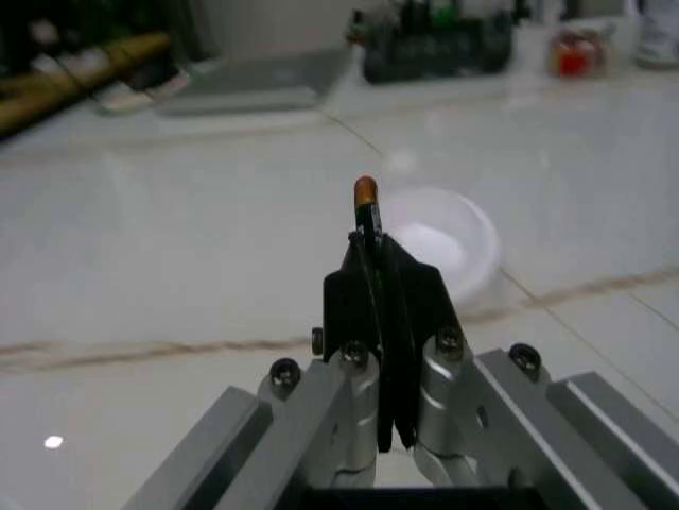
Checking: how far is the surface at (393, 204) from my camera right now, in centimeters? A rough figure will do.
~33cm
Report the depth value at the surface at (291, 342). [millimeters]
~245mm
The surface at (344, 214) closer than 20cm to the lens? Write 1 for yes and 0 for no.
0
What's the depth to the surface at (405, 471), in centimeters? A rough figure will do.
~16cm
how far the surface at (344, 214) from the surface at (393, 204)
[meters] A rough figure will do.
~0.05m
